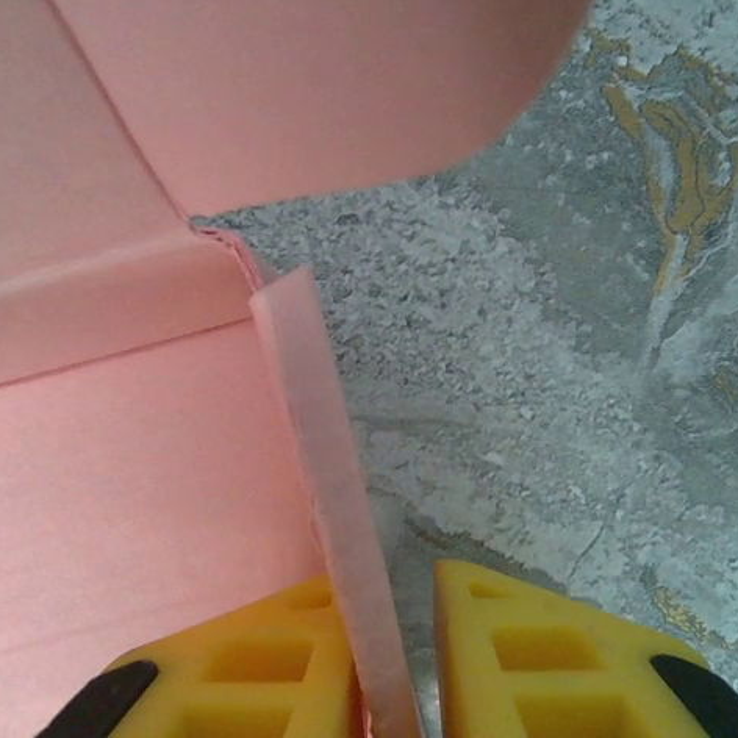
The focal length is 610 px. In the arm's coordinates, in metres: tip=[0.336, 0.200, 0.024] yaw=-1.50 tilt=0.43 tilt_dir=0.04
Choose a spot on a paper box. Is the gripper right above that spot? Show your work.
Paper box: at (125, 460)
Going straight down, the gripper lands at: (404, 594)
Error right in the picture ≈ -0.047 m
Error up in the picture ≈ 0.019 m
Picture right, in the arm's axes = (cos(yaw), sin(yaw)) = (cos(-1.50), sin(-1.50)) = (0.071, -0.997)
Picture up, in the arm's axes = (-sin(yaw), cos(yaw)) = (0.997, 0.071)
Move = error right · picture right + error up · picture up = -0.047 · (0.071, -0.997) + 0.019 · (0.997, 0.071) = (0.016, 0.048) m
New position = tip + move = (0.336, 0.200) + (0.016, 0.048) = (0.352, 0.248) m
Distance to move = √(0.016² + 0.048²) = 0.051 m
Lined up (within 0.02 m)? 0.051 ≥ 0.02, so no
